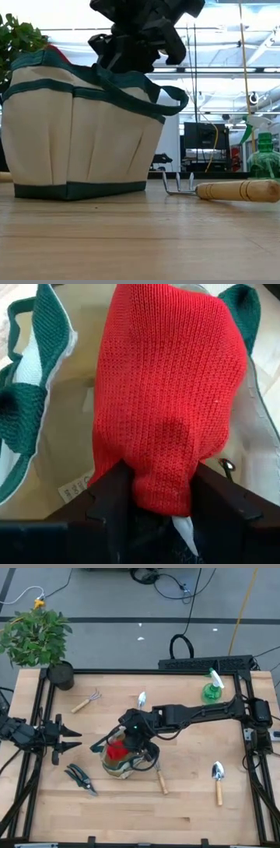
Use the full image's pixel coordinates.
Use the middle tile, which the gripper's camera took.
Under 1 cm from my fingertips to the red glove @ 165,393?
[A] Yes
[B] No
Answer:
B
